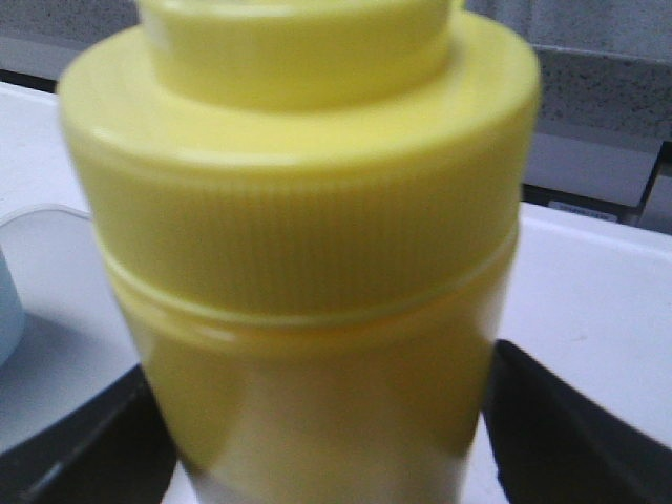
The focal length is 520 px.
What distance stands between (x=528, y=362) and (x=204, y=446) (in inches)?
2.45

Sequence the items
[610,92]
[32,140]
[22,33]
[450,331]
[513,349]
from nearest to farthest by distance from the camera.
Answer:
1. [450,331]
2. [513,349]
3. [610,92]
4. [32,140]
5. [22,33]

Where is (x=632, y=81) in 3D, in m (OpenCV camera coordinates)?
(0.147, -0.078, 0.255)

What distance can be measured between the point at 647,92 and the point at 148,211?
27.5cm

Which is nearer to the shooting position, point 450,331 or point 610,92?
point 450,331

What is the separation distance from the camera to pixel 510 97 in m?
0.083

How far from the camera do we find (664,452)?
72 mm

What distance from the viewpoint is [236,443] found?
0.073 metres

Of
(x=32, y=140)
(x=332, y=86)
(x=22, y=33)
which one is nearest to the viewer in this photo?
(x=332, y=86)

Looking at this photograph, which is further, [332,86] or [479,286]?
[479,286]

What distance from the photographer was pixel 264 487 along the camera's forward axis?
3.11 inches

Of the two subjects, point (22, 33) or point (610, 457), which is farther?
point (22, 33)

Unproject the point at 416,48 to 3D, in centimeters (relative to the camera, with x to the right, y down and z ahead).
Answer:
(1.0, -2.3, 6.2)

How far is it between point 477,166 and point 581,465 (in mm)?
46

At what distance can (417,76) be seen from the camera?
6.4 cm

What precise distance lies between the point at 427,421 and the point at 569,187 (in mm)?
280

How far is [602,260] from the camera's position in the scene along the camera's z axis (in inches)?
11.03

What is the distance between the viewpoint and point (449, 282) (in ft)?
0.234

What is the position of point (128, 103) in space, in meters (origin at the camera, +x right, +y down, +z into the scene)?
(-0.023, -0.015, 0.058)

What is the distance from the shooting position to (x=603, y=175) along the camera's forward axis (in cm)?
30.6

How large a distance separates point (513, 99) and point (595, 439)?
0.173 feet

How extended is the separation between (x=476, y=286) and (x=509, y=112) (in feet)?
0.087

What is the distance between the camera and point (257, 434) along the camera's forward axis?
0.070 m
